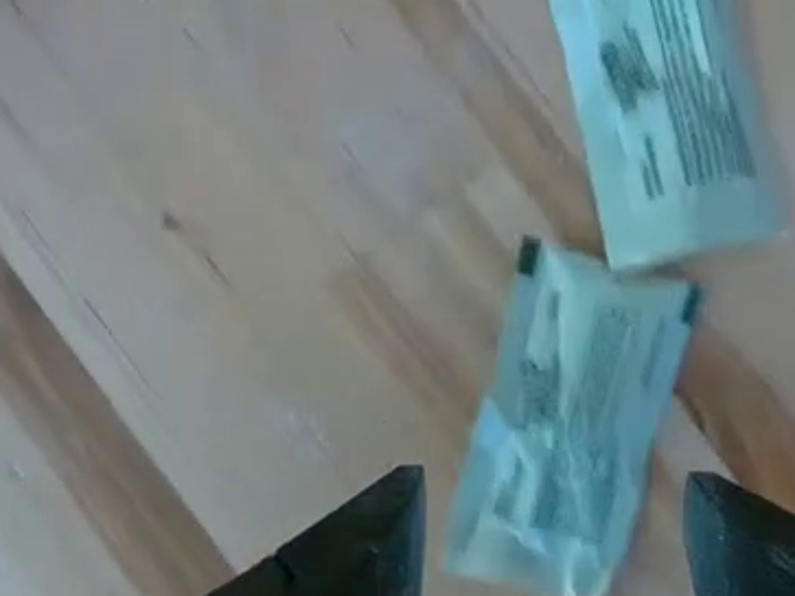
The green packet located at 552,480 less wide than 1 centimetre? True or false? false
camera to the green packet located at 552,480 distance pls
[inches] 5.1 inches
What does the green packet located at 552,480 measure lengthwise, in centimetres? 6.0 centimetres
